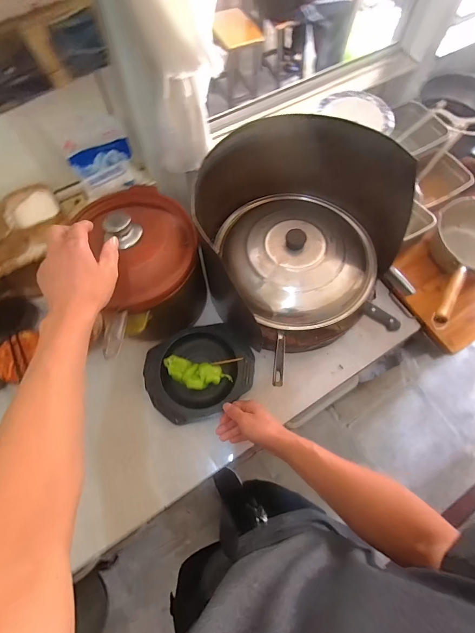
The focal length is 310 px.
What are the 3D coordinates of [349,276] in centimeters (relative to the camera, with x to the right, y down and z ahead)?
(23.4, -8.4, 64.8)

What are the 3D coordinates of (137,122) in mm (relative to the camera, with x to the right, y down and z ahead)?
(-168, -327, 522)

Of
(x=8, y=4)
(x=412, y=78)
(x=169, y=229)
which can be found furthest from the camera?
(x=412, y=78)

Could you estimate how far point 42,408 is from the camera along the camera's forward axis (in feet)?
0.940

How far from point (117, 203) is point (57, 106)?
0.159 m

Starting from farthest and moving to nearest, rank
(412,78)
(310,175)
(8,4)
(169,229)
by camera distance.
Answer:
(412,78) → (310,175) → (169,229) → (8,4)

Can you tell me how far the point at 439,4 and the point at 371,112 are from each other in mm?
295

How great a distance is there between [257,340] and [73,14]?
1.799 feet

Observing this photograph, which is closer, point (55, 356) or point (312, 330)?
point (55, 356)

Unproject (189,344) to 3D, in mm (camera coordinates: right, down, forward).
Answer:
(-103, 61, 670)

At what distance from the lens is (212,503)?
1.310 m

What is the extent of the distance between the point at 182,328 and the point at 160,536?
1.066m

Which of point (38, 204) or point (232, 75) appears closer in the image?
point (38, 204)

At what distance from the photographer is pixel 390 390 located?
1.431m

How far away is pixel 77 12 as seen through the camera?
308 mm

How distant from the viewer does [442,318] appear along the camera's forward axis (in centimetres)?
61.4

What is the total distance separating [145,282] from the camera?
486 millimetres

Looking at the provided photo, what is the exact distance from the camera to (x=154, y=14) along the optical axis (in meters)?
0.365

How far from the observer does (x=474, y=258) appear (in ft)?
2.692

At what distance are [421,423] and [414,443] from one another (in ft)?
0.318

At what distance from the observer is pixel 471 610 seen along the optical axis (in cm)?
22.5

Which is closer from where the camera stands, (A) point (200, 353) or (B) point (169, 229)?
(B) point (169, 229)

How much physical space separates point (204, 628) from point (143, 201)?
595 mm
